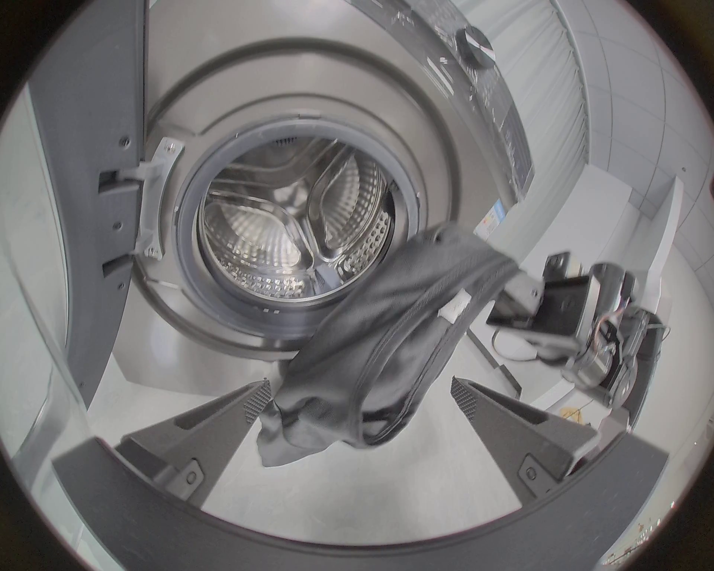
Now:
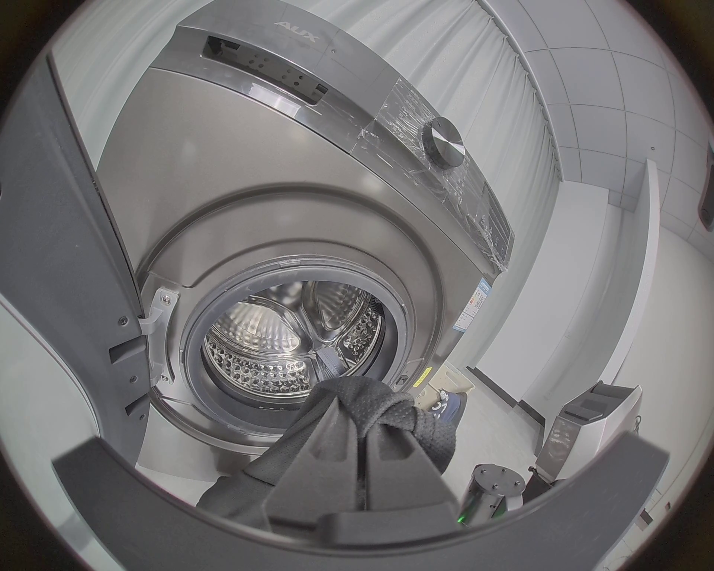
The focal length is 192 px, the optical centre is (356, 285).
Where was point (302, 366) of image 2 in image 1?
[300, 282]
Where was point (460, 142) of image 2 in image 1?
[490, 49]
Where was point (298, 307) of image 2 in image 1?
[302, 219]
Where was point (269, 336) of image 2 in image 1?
[268, 249]
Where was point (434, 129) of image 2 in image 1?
[468, 34]
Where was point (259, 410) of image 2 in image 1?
[253, 309]
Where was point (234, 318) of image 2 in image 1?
[234, 224]
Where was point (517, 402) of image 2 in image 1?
[499, 364]
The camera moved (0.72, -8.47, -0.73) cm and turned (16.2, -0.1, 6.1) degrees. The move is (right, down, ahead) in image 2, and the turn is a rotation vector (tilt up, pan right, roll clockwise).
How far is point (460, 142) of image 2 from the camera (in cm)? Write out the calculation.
Match in image 1: (490, 49)
Lens distortion: too large to triangulate
Depth ≈ 18.4 cm
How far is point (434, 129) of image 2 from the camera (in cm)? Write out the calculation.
Match in image 1: (468, 34)
Lens distortion: too large to triangulate
Depth ≈ 16.2 cm
